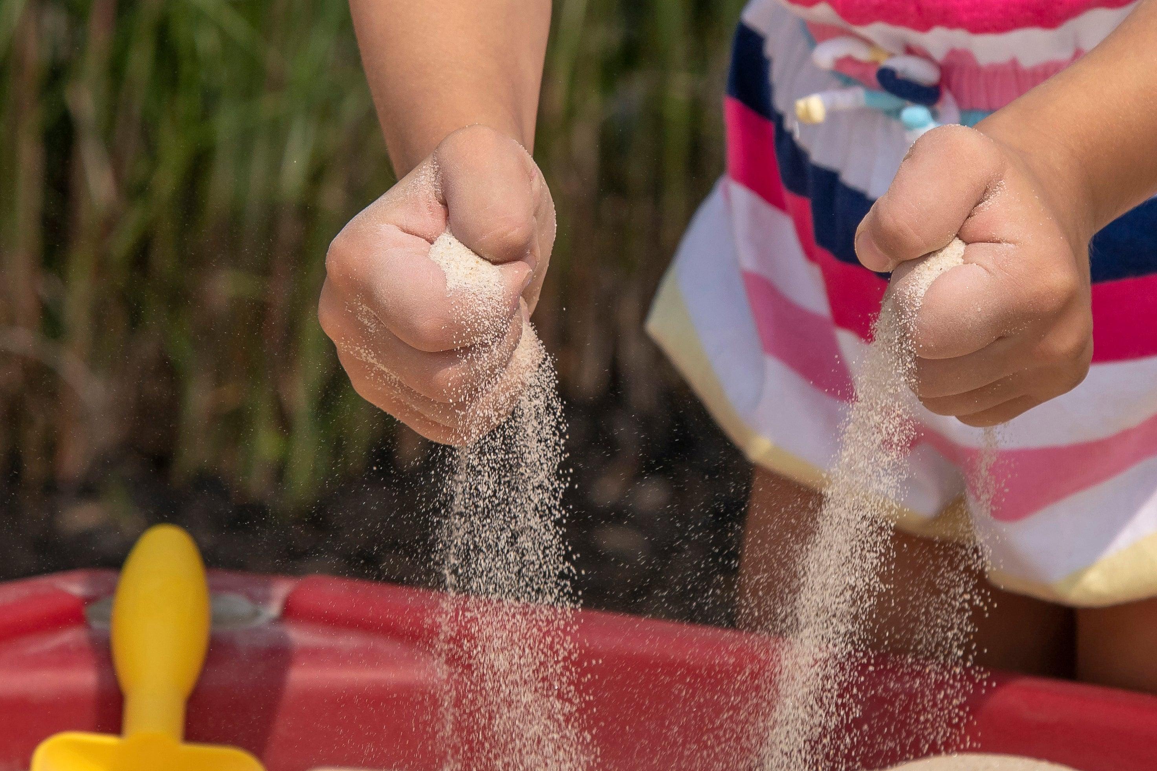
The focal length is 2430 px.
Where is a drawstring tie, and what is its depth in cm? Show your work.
Position in the image: (891, 92)
Opposite edges: (811, 61), (953, 100)
Span in the image = sqrt((953 - 811)**2 + (100 - 61)**2) = 147 px
Actual span ~ 4.7 cm
Distance = focal length * actual span / span in the image = 2430 * 4.7 / 147 = 77.7 cm
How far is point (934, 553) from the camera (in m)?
0.846
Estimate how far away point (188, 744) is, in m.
0.801
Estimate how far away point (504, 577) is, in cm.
75.2
